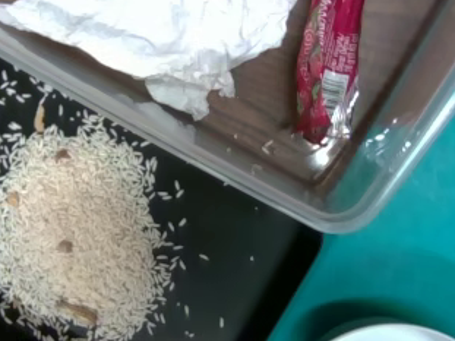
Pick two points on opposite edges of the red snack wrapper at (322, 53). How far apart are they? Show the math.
Real span: about 3.0 cm
Endpoints: (300, 51), (358, 58)
Apparent span = sqrt((358 - 300)^2 + (58 - 51)^2) = 58 px
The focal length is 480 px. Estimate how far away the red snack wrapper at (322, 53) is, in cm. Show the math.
Distance from the camera = focal length * real span / apparent span = 480 * 3.0 / 58 = 24.8 cm
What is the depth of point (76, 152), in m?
0.309
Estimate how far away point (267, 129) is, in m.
0.290
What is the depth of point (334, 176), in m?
0.285
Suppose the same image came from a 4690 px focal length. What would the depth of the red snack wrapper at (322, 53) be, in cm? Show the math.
Distance from the camera = focal length * real span / apparent span = 4690 * 3.0 / 58 = 242.6 cm
